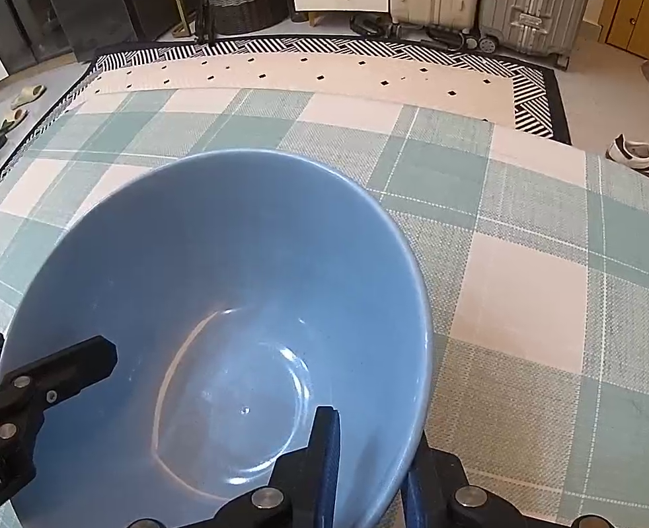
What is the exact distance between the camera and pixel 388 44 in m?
1.200

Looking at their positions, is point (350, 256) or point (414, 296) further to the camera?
point (350, 256)

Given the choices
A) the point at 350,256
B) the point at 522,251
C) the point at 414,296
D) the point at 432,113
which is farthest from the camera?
the point at 432,113

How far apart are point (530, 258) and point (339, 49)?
122.8 cm

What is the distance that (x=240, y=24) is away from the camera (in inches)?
53.39

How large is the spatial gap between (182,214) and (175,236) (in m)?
0.011

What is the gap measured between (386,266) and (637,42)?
1.957 meters

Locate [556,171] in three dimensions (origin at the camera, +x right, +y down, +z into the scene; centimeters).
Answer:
(15.4, -6.8, 23.8)

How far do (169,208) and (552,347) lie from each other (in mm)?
189

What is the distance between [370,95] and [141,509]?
106.7cm

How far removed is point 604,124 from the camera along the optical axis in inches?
36.23

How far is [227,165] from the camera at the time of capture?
0.154 m

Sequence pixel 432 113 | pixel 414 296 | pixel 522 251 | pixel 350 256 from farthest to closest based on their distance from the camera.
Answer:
pixel 432 113 > pixel 522 251 > pixel 350 256 > pixel 414 296

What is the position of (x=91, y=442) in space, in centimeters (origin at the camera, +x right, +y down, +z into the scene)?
(-10.5, 7.4, 14.4)

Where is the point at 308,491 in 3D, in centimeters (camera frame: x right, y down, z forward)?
(-0.4, 4.7, 7.5)

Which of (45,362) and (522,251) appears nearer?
(45,362)

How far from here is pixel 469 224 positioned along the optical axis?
0.720 ft

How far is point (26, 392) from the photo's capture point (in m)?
0.107

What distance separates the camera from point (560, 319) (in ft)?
0.595

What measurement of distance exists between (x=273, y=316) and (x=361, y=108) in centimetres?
18.7

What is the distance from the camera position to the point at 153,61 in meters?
1.382

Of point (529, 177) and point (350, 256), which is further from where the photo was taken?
point (529, 177)

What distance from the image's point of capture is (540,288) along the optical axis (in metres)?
0.192
